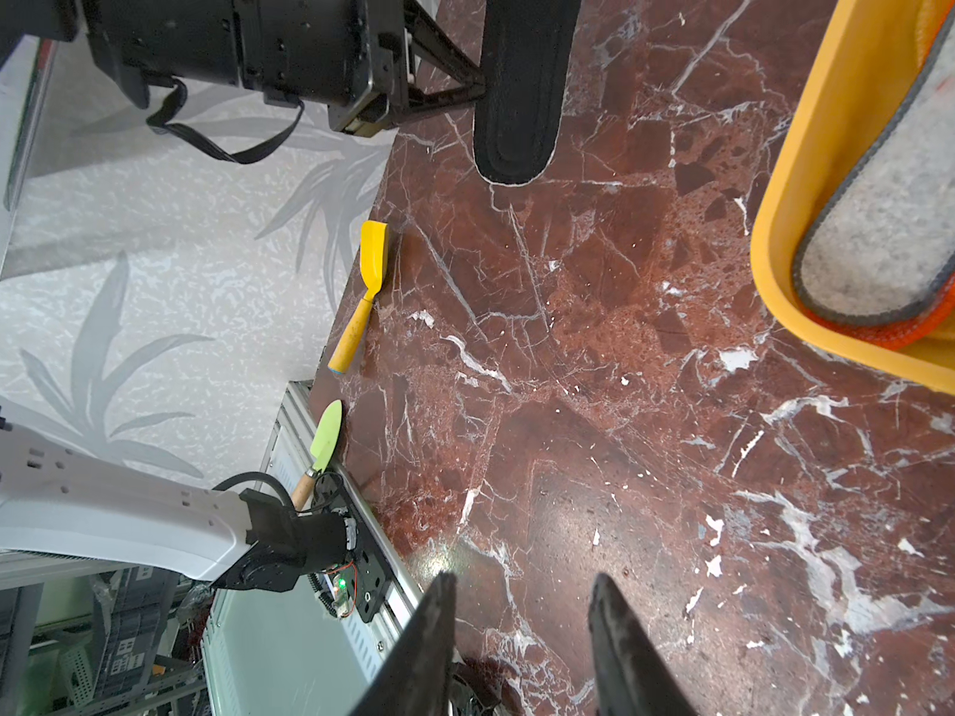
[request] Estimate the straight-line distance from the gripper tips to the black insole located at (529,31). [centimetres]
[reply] approx. 33.8 cm
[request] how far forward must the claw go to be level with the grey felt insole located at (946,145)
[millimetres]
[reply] approx. 148 mm
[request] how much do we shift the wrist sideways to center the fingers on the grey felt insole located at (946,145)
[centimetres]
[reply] right: 19.8 cm
